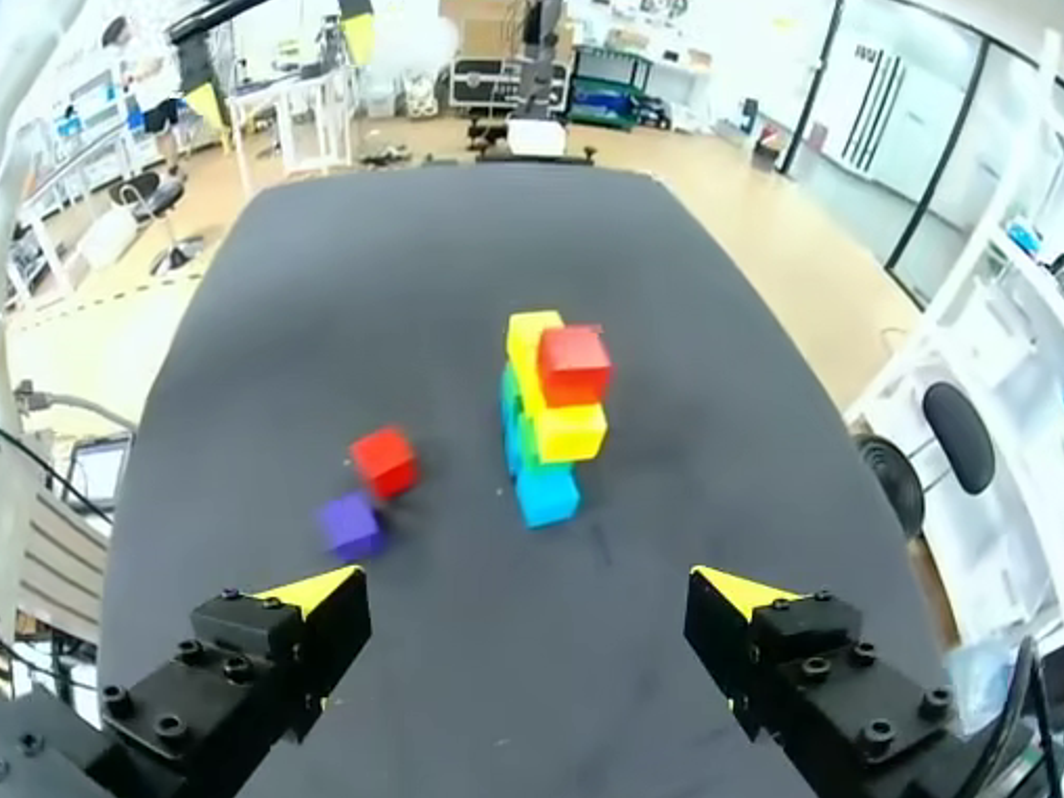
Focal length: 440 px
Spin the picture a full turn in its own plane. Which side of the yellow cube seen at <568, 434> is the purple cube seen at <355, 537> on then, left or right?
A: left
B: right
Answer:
A
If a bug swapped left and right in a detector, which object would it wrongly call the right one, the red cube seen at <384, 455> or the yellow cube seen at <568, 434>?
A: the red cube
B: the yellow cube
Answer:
A
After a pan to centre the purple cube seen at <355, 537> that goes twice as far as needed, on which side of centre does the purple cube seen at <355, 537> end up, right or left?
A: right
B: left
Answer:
A
